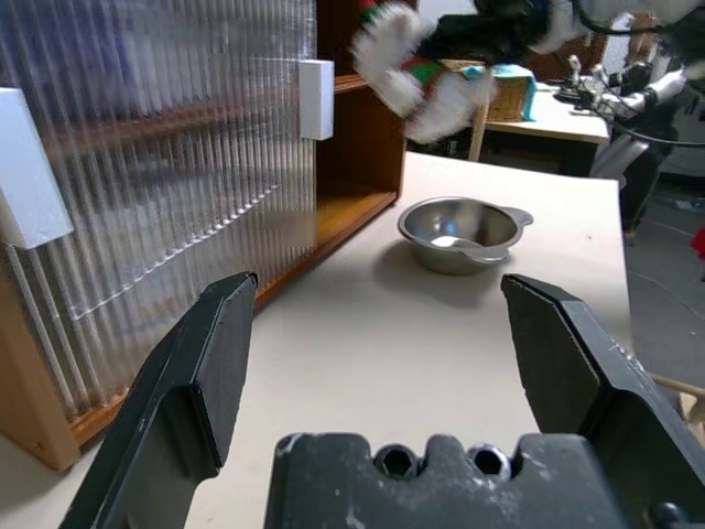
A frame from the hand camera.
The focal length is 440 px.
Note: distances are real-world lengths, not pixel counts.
How far off is pixel (x=4, y=461) from pixel (x=525, y=23)?
0.457 metres.
So how far away from us is pixel (x=469, y=225) in this picture?
0.493 metres.
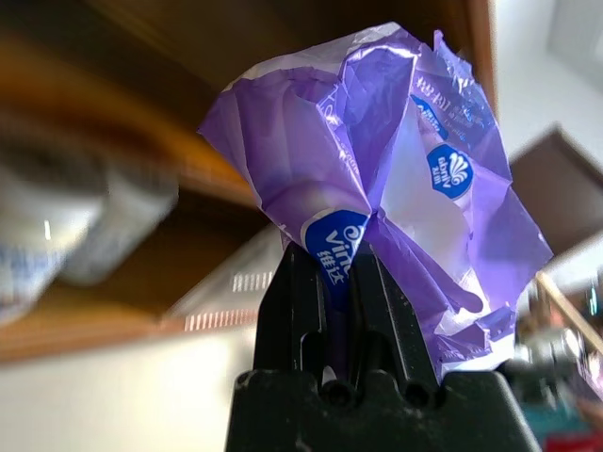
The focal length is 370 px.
How far off is pixel (x=433, y=334) from pixel (x=450, y=186)?
0.055 metres.
So how far away from us is pixel (x=416, y=310) in this picture?
0.113 metres.
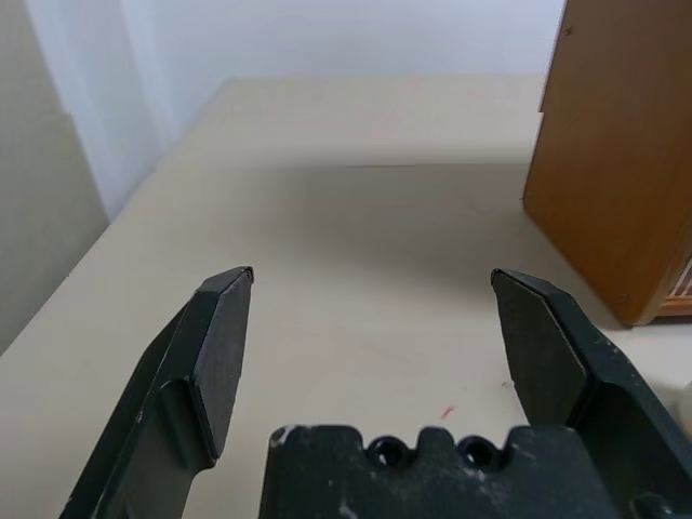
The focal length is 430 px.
How far off is pixel (x=533, y=292) from pixel (x=524, y=240)?
0.249 metres.
So how far away from us is pixel (x=524, y=240) in this picture?
0.317 metres.
